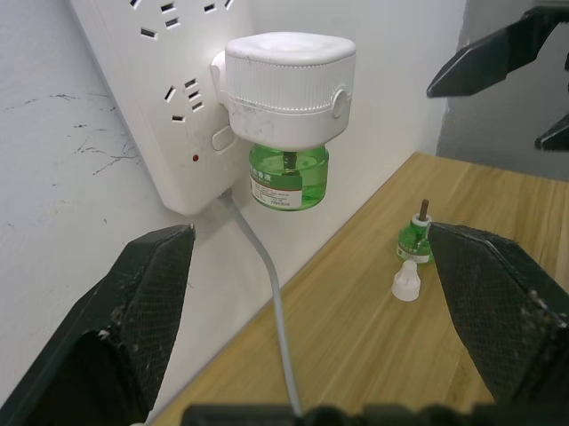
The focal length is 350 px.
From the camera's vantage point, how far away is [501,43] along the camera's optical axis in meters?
0.184

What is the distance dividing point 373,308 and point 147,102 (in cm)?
29.2

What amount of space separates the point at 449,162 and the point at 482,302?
1.960ft

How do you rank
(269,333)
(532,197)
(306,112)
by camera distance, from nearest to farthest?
(306,112)
(269,333)
(532,197)

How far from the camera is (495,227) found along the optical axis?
449 millimetres

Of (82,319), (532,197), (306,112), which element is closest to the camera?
(82,319)

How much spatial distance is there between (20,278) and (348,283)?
29.9 centimetres

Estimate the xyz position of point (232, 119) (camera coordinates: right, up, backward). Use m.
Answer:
(-0.025, 0.047, -0.176)

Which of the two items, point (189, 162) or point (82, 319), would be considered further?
point (189, 162)

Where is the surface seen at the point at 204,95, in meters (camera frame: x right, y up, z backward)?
(-0.040, 0.059, -0.176)

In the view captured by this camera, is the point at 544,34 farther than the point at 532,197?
No

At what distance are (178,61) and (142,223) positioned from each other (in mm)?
96

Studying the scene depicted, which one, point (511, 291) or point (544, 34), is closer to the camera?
point (511, 291)

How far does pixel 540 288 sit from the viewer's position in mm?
64

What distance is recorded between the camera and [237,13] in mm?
181

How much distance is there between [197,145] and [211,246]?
93 millimetres

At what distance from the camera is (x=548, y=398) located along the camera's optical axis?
0.061m

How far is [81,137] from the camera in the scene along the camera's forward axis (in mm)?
166

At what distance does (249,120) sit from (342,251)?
0.296m

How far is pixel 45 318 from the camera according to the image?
0.585 ft

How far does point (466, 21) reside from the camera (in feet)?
1.980

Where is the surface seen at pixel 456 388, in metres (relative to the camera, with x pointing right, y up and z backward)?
(0.144, -0.145, -0.283)

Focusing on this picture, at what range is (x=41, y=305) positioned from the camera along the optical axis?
174 millimetres
